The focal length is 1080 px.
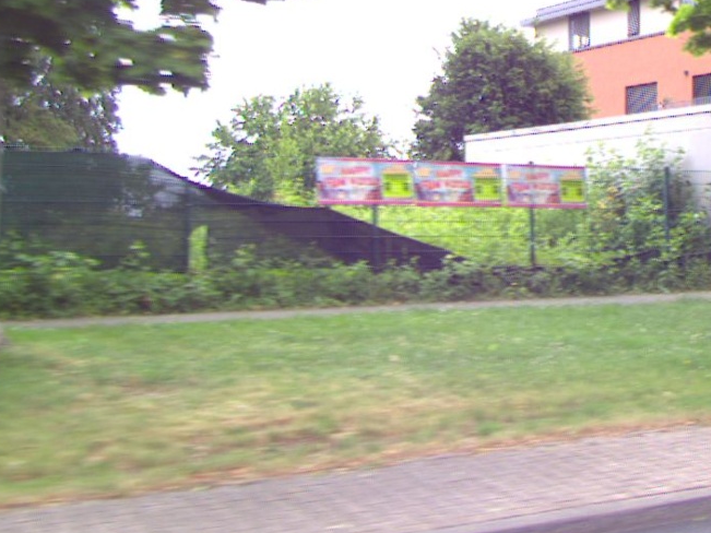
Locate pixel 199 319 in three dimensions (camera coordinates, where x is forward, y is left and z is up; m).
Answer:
(10.69, 1.48, -0.48)

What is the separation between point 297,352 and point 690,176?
12.9 meters

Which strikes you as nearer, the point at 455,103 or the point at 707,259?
the point at 707,259

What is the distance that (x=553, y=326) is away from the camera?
10.4 meters

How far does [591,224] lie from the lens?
59.6ft

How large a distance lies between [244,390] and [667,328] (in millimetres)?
4675

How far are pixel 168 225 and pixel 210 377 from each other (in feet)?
18.9

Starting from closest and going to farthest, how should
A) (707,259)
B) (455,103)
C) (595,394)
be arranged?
1. (595,394)
2. (707,259)
3. (455,103)

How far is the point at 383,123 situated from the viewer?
59018mm

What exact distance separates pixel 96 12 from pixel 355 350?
3424 millimetres

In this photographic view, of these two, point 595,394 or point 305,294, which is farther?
point 305,294

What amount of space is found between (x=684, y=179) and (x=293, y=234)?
9.01 m

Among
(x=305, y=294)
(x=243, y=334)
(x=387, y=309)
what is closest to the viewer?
(x=243, y=334)

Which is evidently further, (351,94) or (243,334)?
(351,94)

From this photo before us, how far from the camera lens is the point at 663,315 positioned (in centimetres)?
1142

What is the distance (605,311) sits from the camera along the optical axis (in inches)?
445

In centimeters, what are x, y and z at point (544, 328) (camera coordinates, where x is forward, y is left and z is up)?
(1019, -182, -57)

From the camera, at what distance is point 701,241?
16.9 metres

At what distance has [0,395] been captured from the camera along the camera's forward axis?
7.29 metres

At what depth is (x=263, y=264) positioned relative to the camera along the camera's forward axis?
45.4 ft

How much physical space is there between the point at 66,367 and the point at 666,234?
13.1 m

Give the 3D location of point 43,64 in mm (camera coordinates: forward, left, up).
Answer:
(8944, 2478, 1569)

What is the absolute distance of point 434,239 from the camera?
1491 cm
